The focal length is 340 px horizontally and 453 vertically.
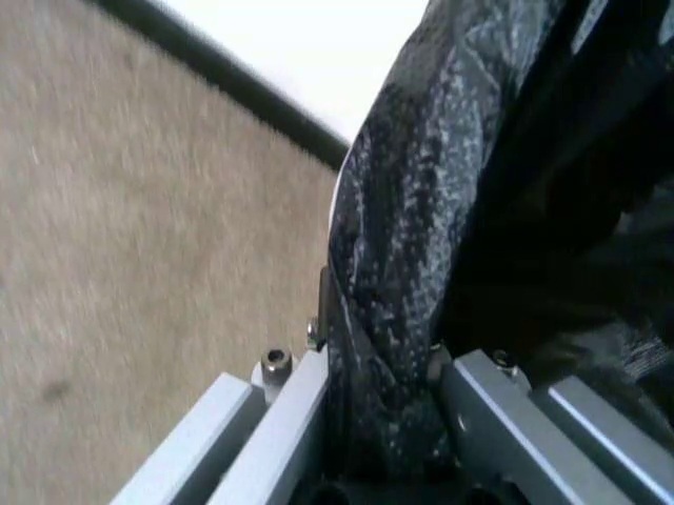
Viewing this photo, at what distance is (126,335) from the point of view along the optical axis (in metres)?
0.35

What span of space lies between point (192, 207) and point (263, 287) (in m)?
0.12

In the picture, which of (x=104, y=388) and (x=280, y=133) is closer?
(x=104, y=388)

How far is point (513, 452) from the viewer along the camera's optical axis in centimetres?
6.8

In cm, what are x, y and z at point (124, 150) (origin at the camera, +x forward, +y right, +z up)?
(37.8, -23.6, 8.7)

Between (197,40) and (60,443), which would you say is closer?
(60,443)

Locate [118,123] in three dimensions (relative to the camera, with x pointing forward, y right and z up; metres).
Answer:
(0.378, -0.244, 0.110)

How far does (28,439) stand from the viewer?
0.971 feet

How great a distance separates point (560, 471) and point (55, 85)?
46.9cm

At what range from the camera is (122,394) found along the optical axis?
34.1cm

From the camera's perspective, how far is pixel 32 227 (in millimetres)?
322

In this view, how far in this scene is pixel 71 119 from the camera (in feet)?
1.16

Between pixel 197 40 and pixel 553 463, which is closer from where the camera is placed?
pixel 553 463

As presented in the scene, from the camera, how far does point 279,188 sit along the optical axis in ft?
1.60

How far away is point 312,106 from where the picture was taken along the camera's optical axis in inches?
18.05

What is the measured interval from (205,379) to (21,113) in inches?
10.70

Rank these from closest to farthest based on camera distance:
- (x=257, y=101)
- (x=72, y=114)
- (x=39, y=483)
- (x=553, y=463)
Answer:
(x=553, y=463) < (x=39, y=483) < (x=72, y=114) < (x=257, y=101)

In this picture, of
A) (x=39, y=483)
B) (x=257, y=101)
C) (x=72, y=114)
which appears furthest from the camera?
(x=257, y=101)

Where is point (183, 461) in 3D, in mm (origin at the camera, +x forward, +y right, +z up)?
(64, -29, -30)

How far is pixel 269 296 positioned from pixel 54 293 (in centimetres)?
22.3

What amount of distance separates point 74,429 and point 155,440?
0.07 m

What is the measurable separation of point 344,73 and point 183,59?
20.4 centimetres

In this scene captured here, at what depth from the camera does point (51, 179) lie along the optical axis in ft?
1.10
